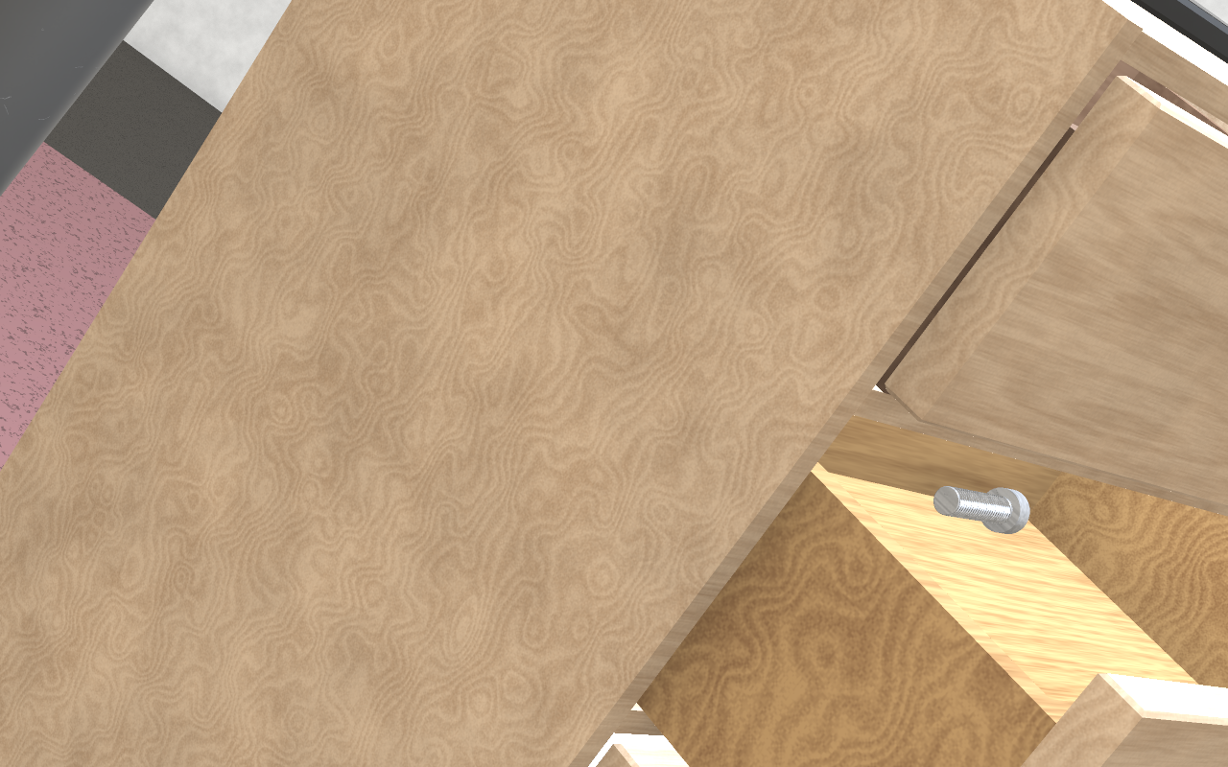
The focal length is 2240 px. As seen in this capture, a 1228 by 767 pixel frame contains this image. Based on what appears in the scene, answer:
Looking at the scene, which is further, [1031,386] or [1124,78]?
[1031,386]

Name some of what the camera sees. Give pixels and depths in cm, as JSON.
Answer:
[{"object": "bolt", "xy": [985, 507], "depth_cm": 74.8}]

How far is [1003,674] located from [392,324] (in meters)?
0.177

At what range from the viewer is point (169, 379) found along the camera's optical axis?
582 millimetres

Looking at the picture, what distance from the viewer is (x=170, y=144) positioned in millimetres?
4146

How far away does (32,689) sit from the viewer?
0.596 meters

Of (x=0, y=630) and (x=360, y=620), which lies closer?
(x=360, y=620)

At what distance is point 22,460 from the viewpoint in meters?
0.614

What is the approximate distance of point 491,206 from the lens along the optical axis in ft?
1.706

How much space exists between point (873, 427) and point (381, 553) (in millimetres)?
232

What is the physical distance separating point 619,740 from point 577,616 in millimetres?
198

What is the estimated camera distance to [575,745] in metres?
0.480

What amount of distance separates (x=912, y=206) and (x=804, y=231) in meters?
0.026

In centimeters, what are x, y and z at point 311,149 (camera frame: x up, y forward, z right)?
(5.9, 56.2, -7.6)

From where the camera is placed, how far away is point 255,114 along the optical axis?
0.577 meters

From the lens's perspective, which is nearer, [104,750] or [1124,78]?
[1124,78]

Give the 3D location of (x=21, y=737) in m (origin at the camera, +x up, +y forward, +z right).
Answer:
(-0.094, 0.596, -0.157)

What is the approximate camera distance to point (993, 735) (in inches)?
17.03
